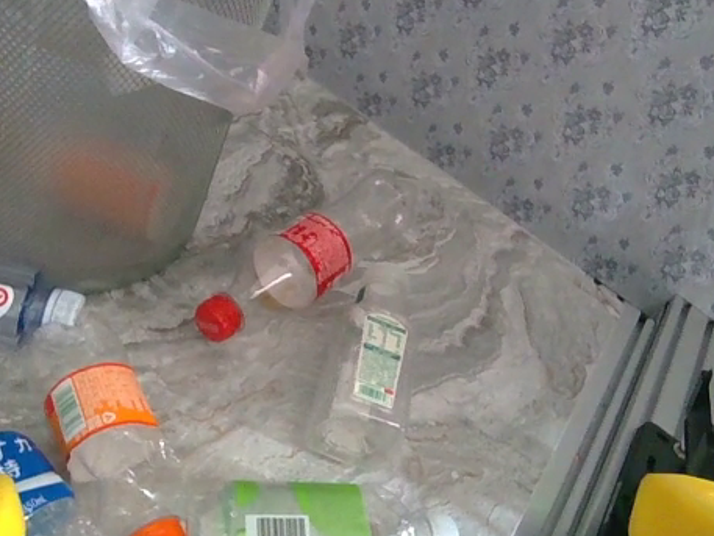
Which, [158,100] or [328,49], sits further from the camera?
[328,49]

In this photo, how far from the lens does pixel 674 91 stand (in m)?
0.615

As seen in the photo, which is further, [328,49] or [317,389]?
[328,49]

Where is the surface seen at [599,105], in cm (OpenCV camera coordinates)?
(25.1, -16.9, 65.7)

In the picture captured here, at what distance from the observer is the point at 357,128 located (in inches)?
27.41

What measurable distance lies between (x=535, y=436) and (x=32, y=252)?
39.1cm

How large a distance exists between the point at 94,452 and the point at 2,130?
6.91 inches

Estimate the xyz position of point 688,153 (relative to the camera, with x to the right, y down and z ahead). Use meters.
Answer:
(0.330, -0.114, 0.633)

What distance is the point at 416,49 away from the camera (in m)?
0.735

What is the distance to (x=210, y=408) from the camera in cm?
40.3

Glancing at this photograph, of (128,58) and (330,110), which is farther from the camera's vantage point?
(330,110)

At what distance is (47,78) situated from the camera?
0.289 metres

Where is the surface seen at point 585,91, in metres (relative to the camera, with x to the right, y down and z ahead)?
(0.237, -0.184, 0.657)

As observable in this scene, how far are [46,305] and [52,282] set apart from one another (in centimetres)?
4.0

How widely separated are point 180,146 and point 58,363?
14.6 cm

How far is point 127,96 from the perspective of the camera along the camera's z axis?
307 mm

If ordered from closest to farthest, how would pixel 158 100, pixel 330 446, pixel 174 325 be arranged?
1. pixel 158 100
2. pixel 330 446
3. pixel 174 325

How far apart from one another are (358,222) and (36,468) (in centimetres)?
36.7

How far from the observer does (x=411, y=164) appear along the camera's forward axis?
2.258ft

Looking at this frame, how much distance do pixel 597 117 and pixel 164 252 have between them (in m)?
0.472

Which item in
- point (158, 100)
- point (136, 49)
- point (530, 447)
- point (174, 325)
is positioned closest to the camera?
point (136, 49)

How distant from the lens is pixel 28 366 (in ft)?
1.235

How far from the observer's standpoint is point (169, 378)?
0.406m
